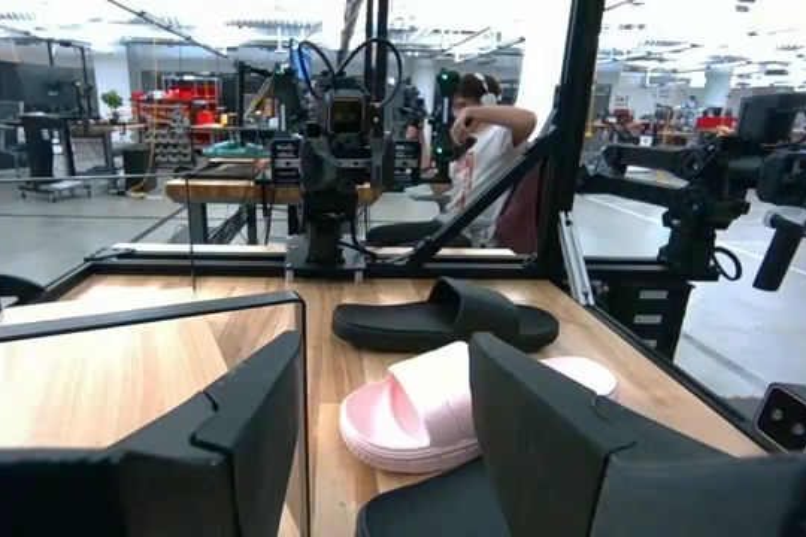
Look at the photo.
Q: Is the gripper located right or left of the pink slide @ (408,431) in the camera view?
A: Left
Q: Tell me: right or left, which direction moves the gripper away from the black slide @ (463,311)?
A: Left
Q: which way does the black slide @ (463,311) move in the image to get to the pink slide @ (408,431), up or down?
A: Down
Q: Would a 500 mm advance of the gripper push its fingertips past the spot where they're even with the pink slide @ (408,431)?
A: Yes
